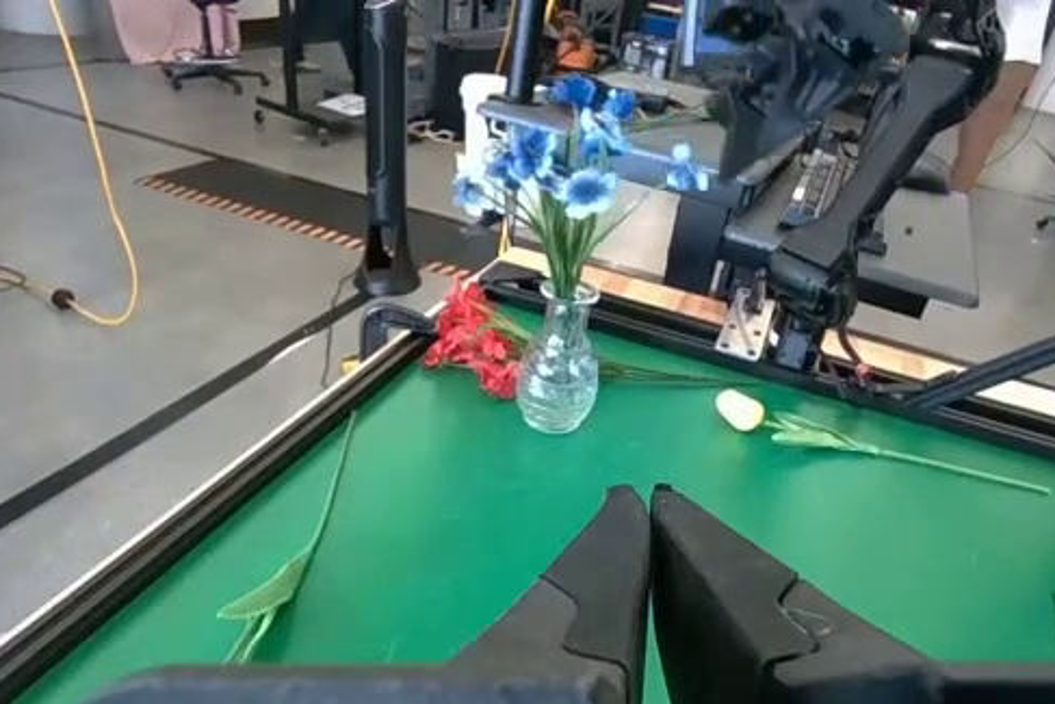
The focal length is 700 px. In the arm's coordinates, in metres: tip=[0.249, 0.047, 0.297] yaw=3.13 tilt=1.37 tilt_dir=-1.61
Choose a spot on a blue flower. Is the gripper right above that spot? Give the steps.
Blue flower: pixel (588, 193)
Where the gripper would land: below the image
Offset right in the image ≈ -0.002 m
Offset up in the image ≈ 0.379 m
Image right, in the arm's axes = (cos(yaw), sin(yaw)) = (cos(3.13), sin(3.13)) = (-1.000, 0.012)
Image up, in the arm's axes = (-sin(yaw), cos(yaw)) = (-0.012, -1.000)
Move = offset right × image right + offset up × image up = -0.002 × (-1.000, 0.012) + 0.379 × (-0.012, -1.000) = (-0.003, -0.379) m
Target = tip + move = (0.249, 0.047) + (-0.003, -0.379) = (0.246, -0.332) m
Distance to move = √((-0.003)² + (-0.379)²) = 0.379 m
Lined up (within 0.02 m)? 0.379 ≥ 0.02, so no
